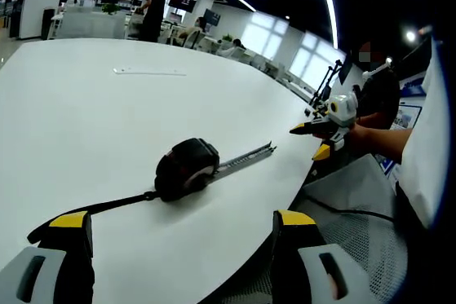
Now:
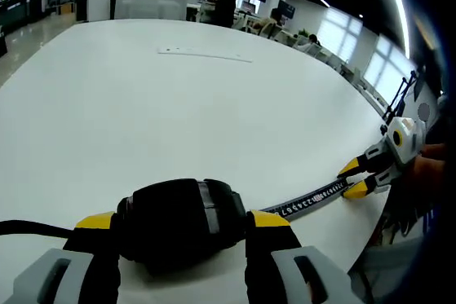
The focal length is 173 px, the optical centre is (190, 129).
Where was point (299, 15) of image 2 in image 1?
[224, 22]
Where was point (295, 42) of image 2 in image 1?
[219, 47]
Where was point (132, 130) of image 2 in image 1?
[126, 132]
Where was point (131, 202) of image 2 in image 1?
[172, 151]
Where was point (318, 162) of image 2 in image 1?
[247, 138]
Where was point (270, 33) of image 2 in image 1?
[194, 40]
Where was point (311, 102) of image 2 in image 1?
[236, 100]
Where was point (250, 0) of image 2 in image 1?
[177, 11]
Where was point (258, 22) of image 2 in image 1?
[184, 31]
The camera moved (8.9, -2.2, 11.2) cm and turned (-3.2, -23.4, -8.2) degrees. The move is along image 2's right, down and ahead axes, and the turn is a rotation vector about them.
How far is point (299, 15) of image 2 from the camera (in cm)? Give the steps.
In image 1: (224, 22)
Lens distortion: too large to triangulate
Depth ≈ 403.0 cm
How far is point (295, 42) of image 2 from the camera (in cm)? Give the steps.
In image 1: (219, 47)
Lens distortion: too large to triangulate
Depth ≈ 311.0 cm
